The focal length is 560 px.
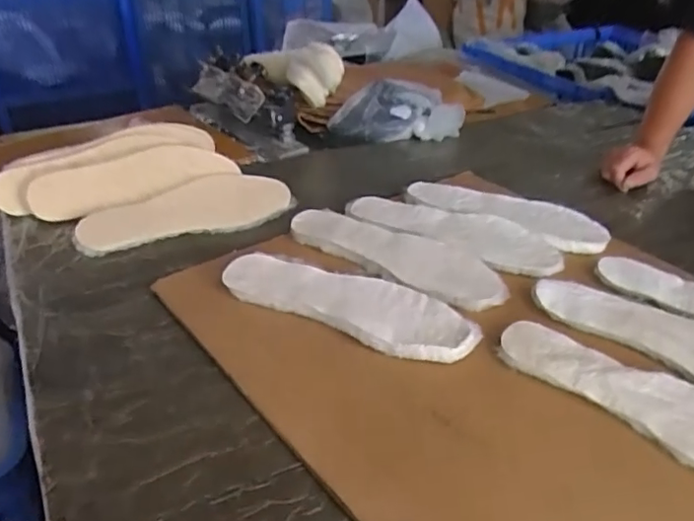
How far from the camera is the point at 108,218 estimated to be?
2.377 feet

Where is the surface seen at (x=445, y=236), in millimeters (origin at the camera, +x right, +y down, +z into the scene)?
(126, -31, 718)

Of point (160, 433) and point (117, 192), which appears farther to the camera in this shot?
point (117, 192)

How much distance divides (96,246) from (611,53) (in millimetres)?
1552

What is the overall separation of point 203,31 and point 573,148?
2.008m

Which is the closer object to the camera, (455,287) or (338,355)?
(338,355)

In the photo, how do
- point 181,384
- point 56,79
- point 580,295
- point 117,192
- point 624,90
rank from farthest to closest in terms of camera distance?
point 56,79 > point 624,90 > point 117,192 > point 580,295 > point 181,384

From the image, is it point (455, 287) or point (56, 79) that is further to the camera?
point (56, 79)

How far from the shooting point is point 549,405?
509mm

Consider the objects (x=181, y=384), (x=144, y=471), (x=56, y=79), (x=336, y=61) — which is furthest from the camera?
(x=56, y=79)

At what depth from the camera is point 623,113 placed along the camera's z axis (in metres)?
1.159

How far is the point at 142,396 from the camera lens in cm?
51.5

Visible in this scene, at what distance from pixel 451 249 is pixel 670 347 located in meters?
0.256

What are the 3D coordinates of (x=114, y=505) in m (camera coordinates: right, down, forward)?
(-0.175, 0.185, 0.423)

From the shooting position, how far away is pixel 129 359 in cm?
55.1

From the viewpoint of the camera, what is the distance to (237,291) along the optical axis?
615mm

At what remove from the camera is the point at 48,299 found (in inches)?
23.90

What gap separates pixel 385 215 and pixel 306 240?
12.5 centimetres

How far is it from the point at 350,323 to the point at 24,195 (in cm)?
48.4

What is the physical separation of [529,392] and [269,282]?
28.8 centimetres

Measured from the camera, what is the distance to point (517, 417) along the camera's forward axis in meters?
0.496

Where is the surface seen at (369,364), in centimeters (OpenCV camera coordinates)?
(2.2, 10.1, 54.5)

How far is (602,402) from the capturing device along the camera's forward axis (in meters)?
0.505
